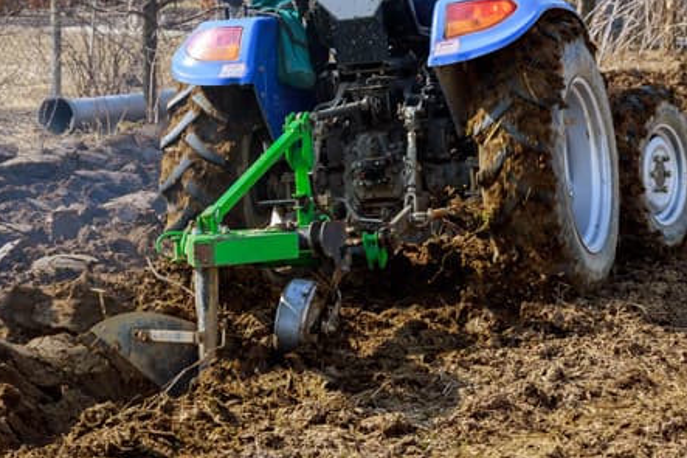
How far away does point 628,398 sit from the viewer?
27.6ft

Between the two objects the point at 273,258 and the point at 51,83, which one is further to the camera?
the point at 51,83

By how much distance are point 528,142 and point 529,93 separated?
0.68ft

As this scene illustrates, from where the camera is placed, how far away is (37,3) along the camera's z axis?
21.1 meters

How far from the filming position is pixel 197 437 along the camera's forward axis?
7.84m

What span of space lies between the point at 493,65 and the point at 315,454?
9.84ft

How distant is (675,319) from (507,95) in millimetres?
1217

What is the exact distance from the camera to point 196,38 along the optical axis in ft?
35.0

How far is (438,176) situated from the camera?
1055 cm

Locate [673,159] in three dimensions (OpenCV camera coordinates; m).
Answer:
(1.73, -0.37, 12.54)

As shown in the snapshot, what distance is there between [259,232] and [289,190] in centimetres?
180

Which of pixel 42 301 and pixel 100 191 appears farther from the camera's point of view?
pixel 100 191

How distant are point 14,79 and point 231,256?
15165 mm

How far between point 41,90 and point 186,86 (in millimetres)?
13223

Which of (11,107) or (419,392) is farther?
(11,107)

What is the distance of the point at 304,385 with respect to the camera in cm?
862

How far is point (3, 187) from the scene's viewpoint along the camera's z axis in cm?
1570

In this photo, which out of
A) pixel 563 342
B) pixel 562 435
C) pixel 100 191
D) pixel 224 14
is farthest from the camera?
pixel 100 191

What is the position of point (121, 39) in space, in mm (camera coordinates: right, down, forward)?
(-2000, -1706, 21491)

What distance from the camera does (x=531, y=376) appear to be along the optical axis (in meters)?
8.76

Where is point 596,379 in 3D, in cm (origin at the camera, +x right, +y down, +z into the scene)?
(92, 55, 870)

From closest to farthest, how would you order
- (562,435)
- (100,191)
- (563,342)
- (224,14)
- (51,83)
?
(562,435)
(563,342)
(224,14)
(100,191)
(51,83)

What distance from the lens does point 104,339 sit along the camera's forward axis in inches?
349
